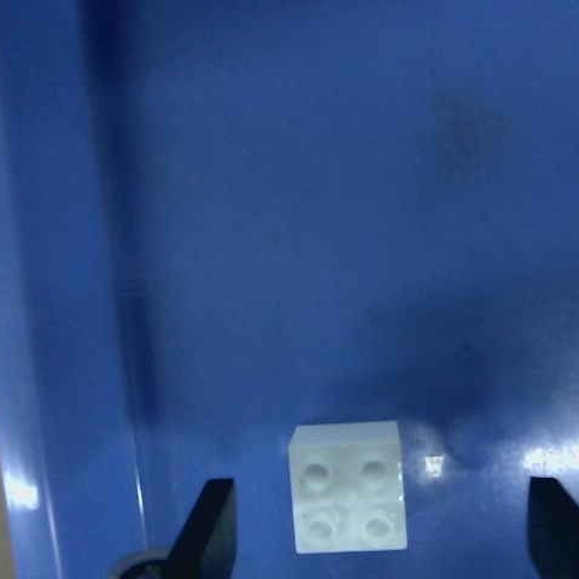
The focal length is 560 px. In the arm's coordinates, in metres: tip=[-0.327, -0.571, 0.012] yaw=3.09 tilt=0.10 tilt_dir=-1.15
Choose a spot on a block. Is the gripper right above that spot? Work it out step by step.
Block: at (345, 465)
Spot straight below the gripper: (385, 492)
Offset right in the image ≈ -0.012 m
Offset up in the image ≈ 0.009 m
Image right, in the arm's axes = (cos(yaw), sin(yaw)) = (cos(3.09), sin(3.09)) = (-0.999, 0.052)
Image up, in the arm's axes = (-sin(yaw), cos(yaw)) = (-0.052, -0.999)
Move = offset right · image right + offset up · image up = -0.012 · (-0.999, 0.052) + 0.009 · (-0.052, -0.999) = (0.012, -0.010) m
Target = tip + move = (-0.327, -0.571) + (0.012, -0.010) = (-0.315, -0.581) m
Length of the move = √(0.012² + (-0.010)²) = 0.016 m
Lined up (within 0.02 m)? 0.016 < 0.02, so yes
